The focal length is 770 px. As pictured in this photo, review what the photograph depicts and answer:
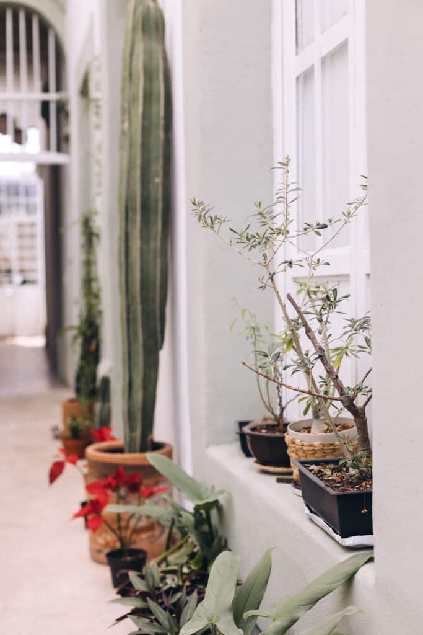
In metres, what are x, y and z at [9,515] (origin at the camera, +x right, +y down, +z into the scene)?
(-1.01, 0.99, 3.86)

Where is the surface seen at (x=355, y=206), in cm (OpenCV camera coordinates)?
(37, -29, 199)

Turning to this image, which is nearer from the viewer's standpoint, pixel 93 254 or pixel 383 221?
pixel 383 221

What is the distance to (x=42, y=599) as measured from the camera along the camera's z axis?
2768 mm

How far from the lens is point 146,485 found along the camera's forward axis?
3195 millimetres

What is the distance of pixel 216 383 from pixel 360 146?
983mm

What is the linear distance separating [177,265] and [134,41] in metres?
0.95

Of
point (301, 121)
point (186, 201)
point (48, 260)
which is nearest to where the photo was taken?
point (301, 121)

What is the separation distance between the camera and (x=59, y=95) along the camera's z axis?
8016 millimetres

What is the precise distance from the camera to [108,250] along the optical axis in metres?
4.70

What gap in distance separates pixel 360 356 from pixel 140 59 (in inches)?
68.9

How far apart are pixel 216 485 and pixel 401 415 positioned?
1.30 meters

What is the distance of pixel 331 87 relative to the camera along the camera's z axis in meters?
2.23

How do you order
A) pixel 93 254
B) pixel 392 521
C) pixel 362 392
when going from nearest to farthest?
pixel 392 521 → pixel 362 392 → pixel 93 254

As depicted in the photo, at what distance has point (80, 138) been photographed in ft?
23.1

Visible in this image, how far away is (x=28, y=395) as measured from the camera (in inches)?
326

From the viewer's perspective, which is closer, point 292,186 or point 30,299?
point 292,186

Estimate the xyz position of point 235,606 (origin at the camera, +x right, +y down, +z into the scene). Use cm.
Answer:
(6, 68, 181)

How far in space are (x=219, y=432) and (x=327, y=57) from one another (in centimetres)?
127

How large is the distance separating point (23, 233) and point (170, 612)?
13.8 meters

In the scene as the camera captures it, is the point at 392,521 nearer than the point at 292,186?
Yes

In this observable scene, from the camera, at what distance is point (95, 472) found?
3326 mm

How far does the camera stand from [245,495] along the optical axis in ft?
7.39
